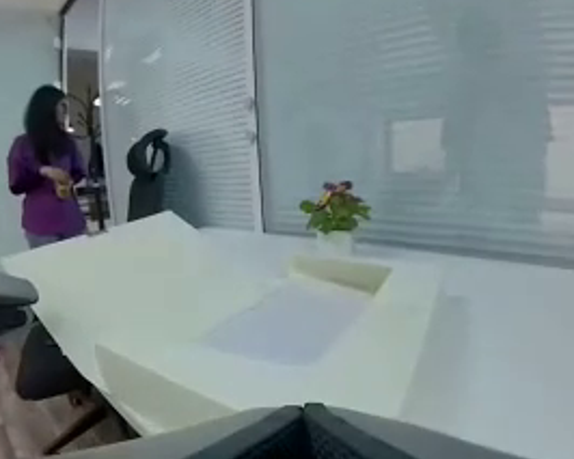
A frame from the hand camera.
1. Compare the depth of the spot at pixel (471, 248) and the spot at pixel (462, 302). Which is farther? Tell me briefly.
I think the spot at pixel (471, 248).
2. Is the gap between the camera and the spot at pixel (85, 263) smaller than 100 centimetres? Yes or no?
Yes.
3. I'm trying to tell which is farther from the camera, the spot at pixel (490, 291) or the spot at pixel (126, 7). Tell me briefly.
The spot at pixel (126, 7) is the farther one.
4. The spot at pixel (413, 89) — depth, in cm? Tell me briefly.
It's 62.4 centimetres away.
